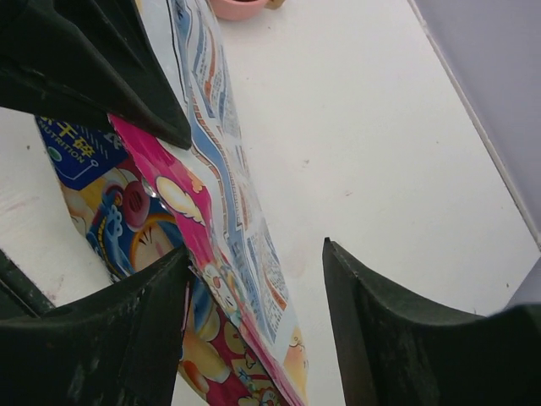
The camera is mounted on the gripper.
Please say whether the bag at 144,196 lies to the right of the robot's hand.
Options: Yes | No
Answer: No
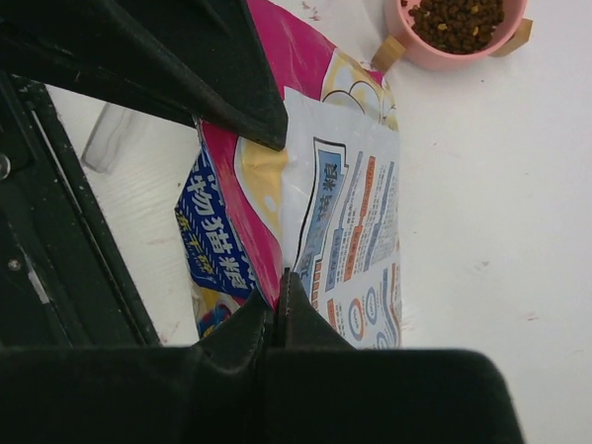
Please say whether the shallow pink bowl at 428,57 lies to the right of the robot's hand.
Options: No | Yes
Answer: Yes
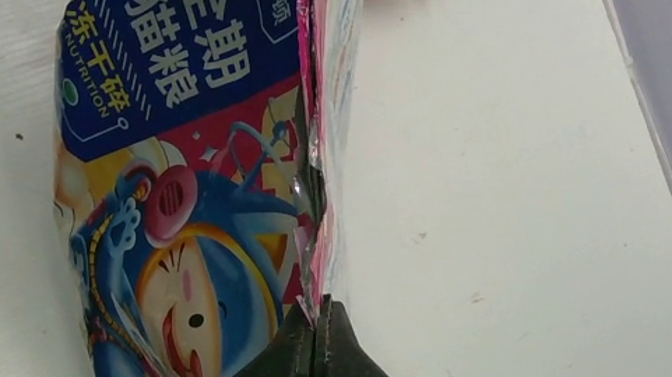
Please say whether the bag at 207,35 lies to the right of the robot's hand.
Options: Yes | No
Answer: No
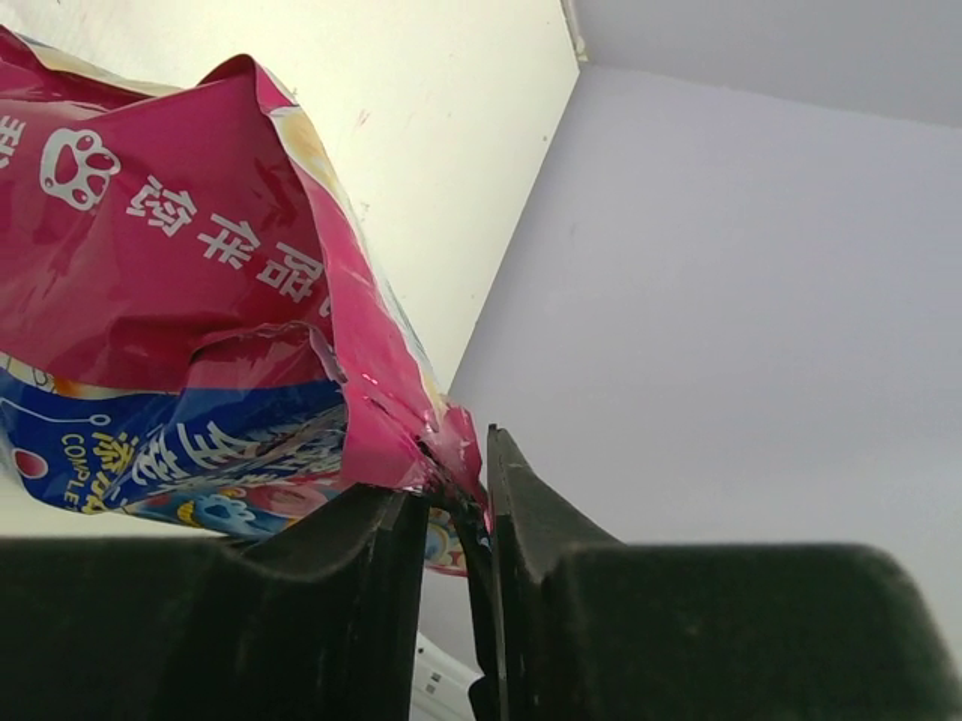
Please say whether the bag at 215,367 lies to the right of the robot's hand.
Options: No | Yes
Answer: No
